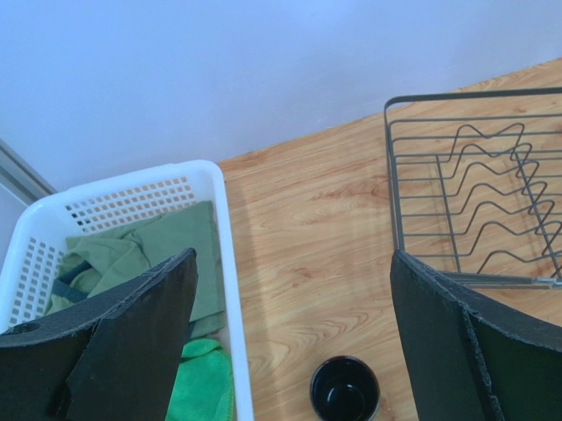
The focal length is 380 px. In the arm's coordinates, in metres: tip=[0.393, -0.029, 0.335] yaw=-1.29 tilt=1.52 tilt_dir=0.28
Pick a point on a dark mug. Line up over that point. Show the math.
Dark mug: pixel (344, 390)
Going straight down, the gripper lands at: (336, 402)
Error right in the picture ≈ 0.008 m
Error up in the picture ≈ 0.010 m
Picture right, in the arm's axes = (cos(yaw), sin(yaw)) = (cos(-1.29), sin(-1.29)) = (0.277, -0.961)
Picture up, in the arm's axes = (-sin(yaw), cos(yaw)) = (0.961, 0.277)
Move = error right × picture right + error up × picture up = 0.008 × (0.277, -0.961) + 0.010 × (0.961, 0.277) = (0.012, -0.005) m
New position = tip + move = (0.393, -0.029) + (0.012, -0.005) = (0.405, -0.034) m
Length of the move = √(0.012² + (-0.005)²) = 0.013 m
Lined up to begin with (within 0.02 m)? 0.013 < 0.02, so yes
